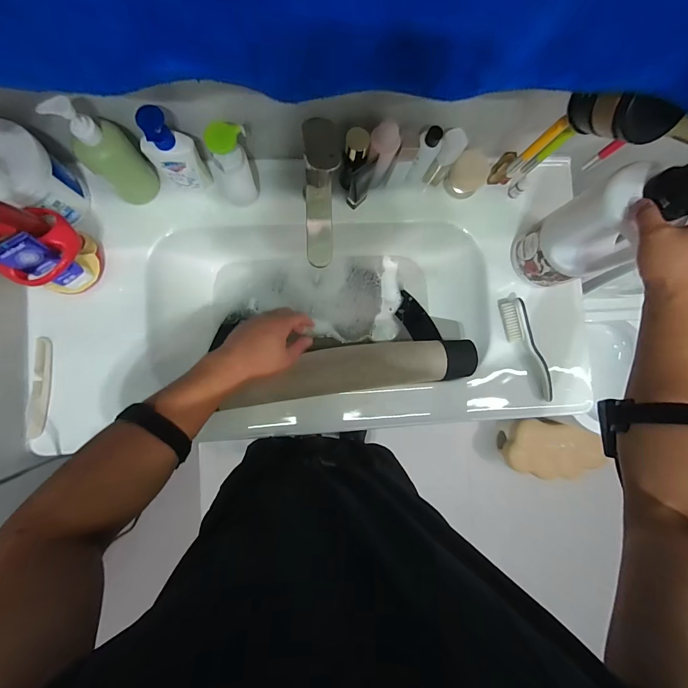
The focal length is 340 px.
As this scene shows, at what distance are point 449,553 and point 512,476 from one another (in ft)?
4.23

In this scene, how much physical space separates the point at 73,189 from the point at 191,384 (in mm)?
430

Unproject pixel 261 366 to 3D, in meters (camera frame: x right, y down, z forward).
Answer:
(-0.108, 0.029, 0.444)

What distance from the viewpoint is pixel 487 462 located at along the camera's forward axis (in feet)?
4.89

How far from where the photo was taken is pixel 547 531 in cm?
132.8

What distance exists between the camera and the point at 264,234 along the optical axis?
682mm

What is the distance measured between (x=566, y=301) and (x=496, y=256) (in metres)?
0.15

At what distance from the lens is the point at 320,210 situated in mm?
531

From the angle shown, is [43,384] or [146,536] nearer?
[43,384]

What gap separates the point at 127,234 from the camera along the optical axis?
601mm

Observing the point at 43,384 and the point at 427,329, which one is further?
the point at 427,329

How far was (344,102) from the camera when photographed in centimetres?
55.3

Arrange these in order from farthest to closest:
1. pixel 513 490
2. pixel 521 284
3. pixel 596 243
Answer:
pixel 513 490
pixel 521 284
pixel 596 243

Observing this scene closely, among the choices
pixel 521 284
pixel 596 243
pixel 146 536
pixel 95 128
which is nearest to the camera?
pixel 95 128

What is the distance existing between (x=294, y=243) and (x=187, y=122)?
0.26 meters

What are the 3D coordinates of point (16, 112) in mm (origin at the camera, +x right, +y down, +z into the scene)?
(-493, -348, 514)

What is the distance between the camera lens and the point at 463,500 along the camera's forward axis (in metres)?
1.53

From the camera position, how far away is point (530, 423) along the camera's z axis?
4.603ft

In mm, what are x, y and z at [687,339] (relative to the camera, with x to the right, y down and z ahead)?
(354, -4, 359)

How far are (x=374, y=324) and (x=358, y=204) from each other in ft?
0.79

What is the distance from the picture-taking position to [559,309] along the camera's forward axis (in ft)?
2.20

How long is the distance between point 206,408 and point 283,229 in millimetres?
416

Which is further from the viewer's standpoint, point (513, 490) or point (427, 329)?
point (513, 490)
